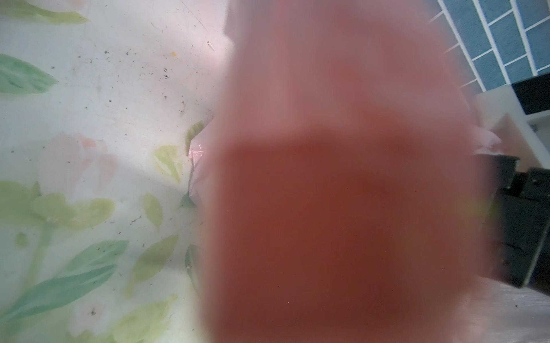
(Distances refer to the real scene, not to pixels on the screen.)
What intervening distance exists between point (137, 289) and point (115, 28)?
19.8 cm

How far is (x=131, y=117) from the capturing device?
15.4cm

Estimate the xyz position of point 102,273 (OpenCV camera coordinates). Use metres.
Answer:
(-0.107, 0.053, 0.125)

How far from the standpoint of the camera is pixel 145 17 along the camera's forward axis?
0.588 feet

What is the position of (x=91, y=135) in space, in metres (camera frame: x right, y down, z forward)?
(-0.126, -0.035, 0.137)

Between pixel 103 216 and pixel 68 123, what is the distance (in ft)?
0.212

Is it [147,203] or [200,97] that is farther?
[200,97]

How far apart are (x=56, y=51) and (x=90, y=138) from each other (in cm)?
6.3

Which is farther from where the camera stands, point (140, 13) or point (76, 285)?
point (140, 13)

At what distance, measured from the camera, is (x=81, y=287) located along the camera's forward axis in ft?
0.388

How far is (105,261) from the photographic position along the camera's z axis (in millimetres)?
127

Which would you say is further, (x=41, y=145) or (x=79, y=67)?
(x=79, y=67)

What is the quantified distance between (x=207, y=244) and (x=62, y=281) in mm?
87

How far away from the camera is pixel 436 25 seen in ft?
1.500

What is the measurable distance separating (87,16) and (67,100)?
73 millimetres

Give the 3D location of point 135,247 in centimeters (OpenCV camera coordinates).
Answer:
(-9.4, 4.0, 13.7)

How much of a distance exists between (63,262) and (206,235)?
86 mm

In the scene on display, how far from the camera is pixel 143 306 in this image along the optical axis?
133 mm

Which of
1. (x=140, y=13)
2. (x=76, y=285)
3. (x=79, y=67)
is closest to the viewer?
(x=76, y=285)

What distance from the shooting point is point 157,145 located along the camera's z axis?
0.160m

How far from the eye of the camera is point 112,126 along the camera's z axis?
146mm

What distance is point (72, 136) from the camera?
5.18 inches

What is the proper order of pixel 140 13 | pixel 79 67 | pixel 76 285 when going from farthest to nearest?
pixel 140 13
pixel 79 67
pixel 76 285
